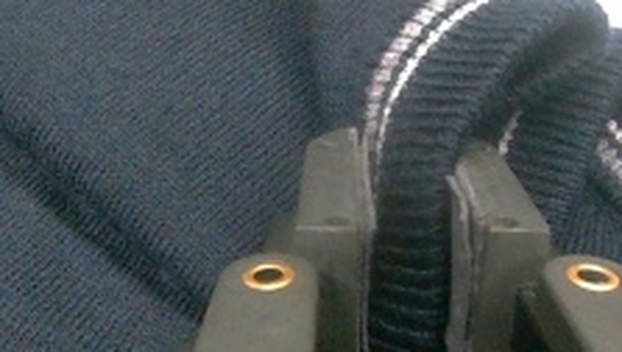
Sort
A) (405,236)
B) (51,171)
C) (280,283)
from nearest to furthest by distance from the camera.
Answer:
(280,283), (405,236), (51,171)

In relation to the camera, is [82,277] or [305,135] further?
[305,135]

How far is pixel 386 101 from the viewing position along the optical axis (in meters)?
0.099

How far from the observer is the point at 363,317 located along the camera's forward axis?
8.6cm

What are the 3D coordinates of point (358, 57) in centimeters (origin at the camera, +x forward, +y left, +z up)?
(10.9, -0.9, 2.1)

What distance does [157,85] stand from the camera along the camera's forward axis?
0.132m

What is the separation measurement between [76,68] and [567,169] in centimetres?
10.0

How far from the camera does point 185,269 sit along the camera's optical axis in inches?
4.19

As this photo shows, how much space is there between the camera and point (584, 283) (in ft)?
0.224

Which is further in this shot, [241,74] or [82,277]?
[241,74]

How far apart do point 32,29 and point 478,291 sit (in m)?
0.113

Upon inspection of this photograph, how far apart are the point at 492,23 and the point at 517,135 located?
19 mm

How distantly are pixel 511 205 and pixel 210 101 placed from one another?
71 mm

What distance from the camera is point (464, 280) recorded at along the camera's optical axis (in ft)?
0.268

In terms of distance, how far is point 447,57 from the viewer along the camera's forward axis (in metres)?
0.096

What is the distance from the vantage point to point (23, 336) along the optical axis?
0.326 ft

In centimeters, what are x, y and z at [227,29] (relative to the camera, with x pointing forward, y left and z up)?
(14.8, 2.0, 3.6)
